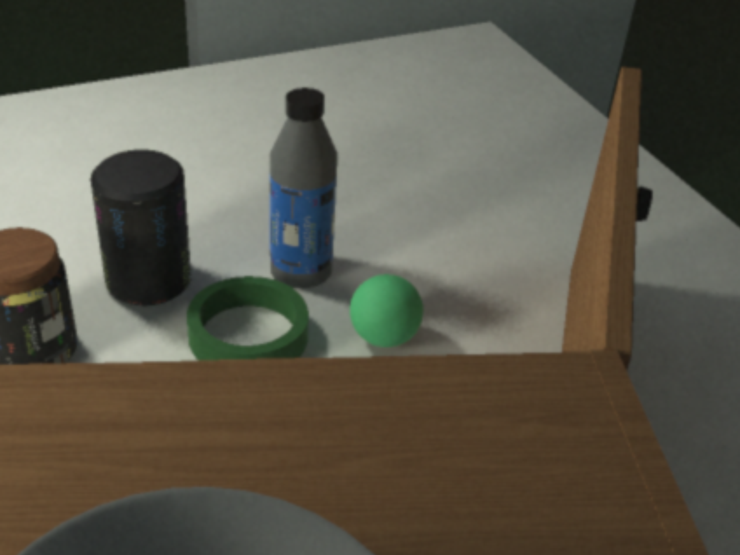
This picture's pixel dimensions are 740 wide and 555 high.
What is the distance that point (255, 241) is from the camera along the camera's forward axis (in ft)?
2.886

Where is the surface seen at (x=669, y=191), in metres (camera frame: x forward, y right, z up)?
(0.982, 0.282, 0.081)

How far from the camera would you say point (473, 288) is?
844 millimetres

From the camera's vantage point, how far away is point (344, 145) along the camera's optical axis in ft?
3.351

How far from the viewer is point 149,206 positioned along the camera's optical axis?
0.738 metres

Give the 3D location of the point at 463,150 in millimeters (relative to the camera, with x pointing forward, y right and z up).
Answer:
(1024, 93, 128)

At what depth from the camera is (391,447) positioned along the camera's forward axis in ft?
1.438

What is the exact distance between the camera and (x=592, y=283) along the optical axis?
633 mm

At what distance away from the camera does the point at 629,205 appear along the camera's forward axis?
0.607 meters

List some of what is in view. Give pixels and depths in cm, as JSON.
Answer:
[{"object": "jar", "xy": [20, 297], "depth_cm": 67.4}, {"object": "bottle", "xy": [302, 192], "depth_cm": 77.2}, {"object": "can", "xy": [142, 226], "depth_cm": 74.6}]

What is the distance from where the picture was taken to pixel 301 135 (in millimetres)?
754
